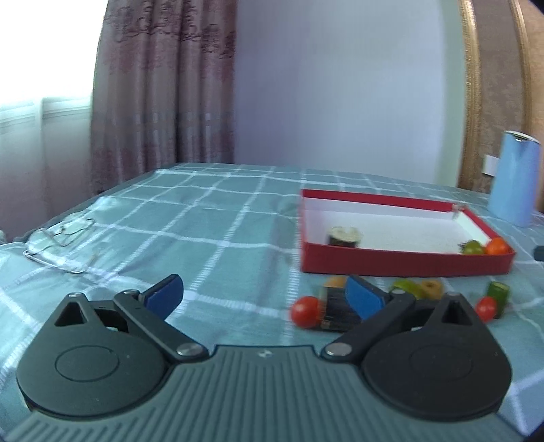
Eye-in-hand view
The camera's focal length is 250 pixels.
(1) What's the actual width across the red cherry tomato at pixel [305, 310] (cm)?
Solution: around 2.2 cm
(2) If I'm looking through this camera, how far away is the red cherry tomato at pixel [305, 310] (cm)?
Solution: around 17.8 cm
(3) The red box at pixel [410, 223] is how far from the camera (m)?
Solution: around 0.375 m
